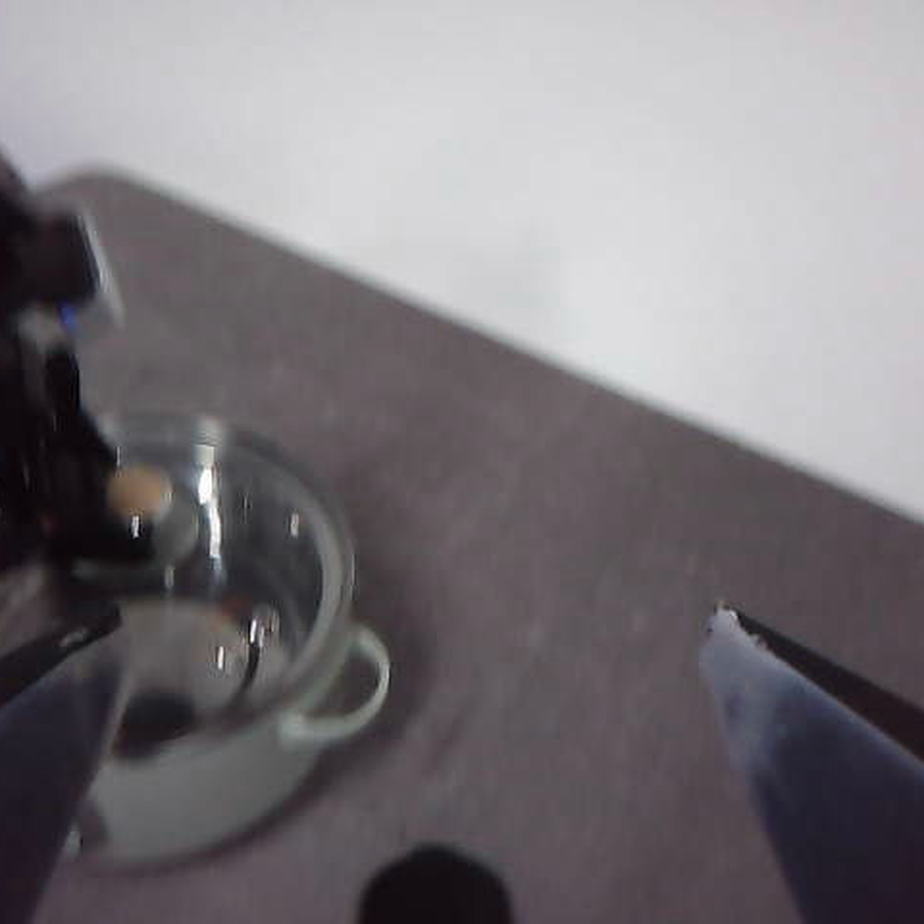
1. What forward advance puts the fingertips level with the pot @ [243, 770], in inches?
9.4
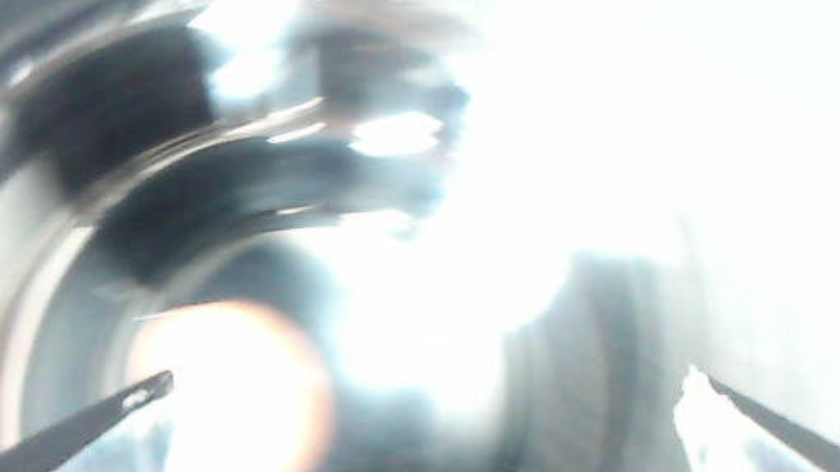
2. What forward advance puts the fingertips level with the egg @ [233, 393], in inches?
4.8
